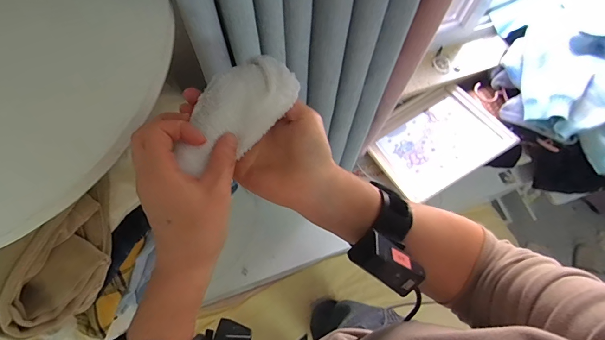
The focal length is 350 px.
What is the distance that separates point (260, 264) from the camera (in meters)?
1.010

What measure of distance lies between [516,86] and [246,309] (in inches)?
44.85

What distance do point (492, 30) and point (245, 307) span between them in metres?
1.258

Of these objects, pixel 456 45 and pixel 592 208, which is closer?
pixel 456 45

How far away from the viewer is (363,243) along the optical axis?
0.296m

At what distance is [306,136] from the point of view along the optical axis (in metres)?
0.301

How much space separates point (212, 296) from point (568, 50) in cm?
125.0

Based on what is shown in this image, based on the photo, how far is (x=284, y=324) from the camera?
4.073 ft

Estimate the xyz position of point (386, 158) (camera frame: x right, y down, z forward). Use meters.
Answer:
(0.262, -0.037, 1.085)

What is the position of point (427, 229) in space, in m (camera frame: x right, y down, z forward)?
(0.119, 0.056, 0.331)

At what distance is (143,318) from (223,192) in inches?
4.18

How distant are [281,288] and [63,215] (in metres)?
0.969

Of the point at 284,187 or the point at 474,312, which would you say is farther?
the point at 474,312

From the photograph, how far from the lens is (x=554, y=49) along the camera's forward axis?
3.155 feet

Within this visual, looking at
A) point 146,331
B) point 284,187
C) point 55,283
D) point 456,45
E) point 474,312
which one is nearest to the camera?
point 146,331

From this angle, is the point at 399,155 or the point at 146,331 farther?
the point at 399,155

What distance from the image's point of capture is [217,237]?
0.269 m

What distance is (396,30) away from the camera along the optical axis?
0.491 meters

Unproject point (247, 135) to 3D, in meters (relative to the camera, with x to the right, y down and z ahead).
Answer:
(-0.048, -0.031, 0.306)

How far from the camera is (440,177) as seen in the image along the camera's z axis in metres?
1.019

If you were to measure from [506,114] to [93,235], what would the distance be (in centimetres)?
104.0

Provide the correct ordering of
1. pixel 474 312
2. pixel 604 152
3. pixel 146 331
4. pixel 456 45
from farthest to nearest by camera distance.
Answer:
pixel 456 45 → pixel 604 152 → pixel 474 312 → pixel 146 331

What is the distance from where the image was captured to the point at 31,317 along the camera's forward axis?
384 mm
